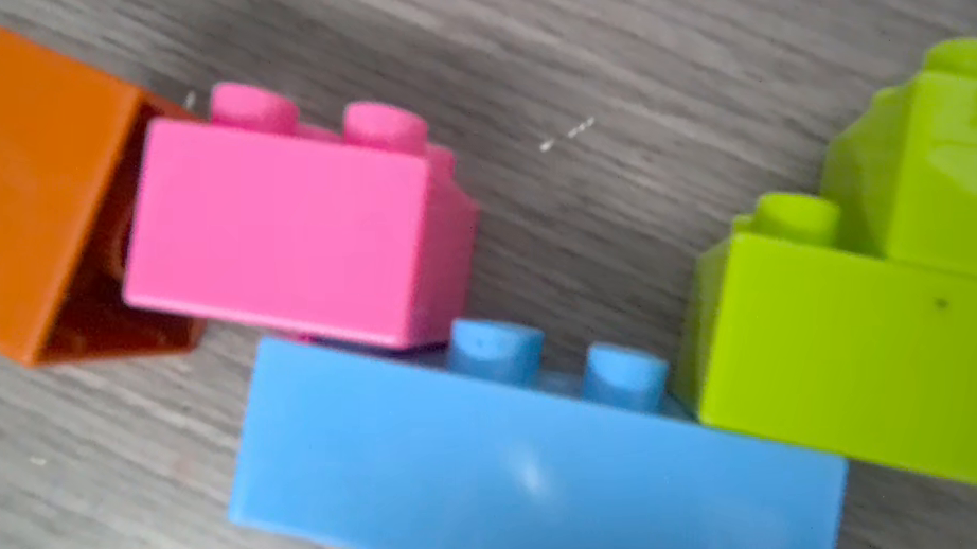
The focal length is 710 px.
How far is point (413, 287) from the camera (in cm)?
7.6
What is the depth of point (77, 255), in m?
0.079
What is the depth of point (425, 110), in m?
0.107
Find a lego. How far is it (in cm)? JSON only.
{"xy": [10, 233], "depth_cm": 7.9}
